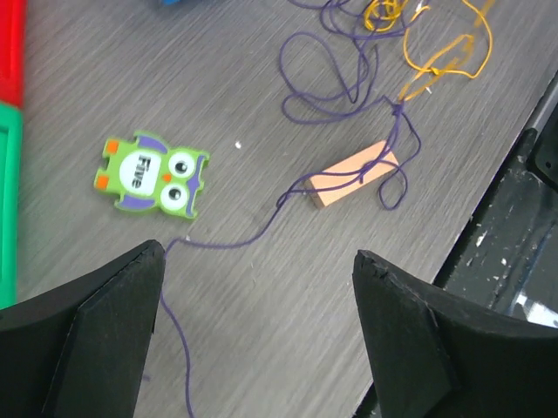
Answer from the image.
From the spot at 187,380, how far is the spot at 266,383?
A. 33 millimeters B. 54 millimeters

B

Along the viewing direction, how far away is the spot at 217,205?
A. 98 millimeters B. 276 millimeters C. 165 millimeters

B

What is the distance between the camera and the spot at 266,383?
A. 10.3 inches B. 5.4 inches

A

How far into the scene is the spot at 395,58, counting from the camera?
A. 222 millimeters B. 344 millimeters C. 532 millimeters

B

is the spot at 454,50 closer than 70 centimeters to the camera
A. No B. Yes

B

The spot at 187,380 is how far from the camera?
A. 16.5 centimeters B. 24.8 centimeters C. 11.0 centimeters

B

